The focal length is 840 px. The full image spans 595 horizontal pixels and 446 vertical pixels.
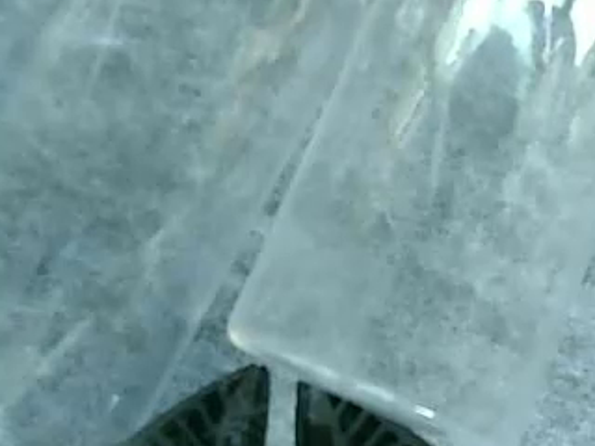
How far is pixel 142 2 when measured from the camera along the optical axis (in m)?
0.133

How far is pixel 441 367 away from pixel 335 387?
0.058ft

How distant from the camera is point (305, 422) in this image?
11.2cm

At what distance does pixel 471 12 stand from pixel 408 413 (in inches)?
2.64

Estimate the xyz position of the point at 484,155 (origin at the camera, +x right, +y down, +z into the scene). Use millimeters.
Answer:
(31, -11, 137)

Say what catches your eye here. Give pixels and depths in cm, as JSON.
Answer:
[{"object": "neighbour bottle", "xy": [79, 201], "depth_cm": 12.9}]

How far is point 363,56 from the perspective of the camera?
0.136 m

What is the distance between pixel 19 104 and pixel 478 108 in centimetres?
7.2

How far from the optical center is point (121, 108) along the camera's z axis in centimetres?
13.1

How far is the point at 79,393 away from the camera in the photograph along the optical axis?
126 mm

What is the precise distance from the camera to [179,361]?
0.424 ft

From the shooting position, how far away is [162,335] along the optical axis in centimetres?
12.9

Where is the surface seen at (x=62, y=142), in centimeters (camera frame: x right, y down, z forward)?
(-3.6, -1.2, 12.9)

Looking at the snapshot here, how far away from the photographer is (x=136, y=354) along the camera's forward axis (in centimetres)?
12.8

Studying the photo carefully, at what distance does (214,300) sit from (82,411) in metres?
0.025
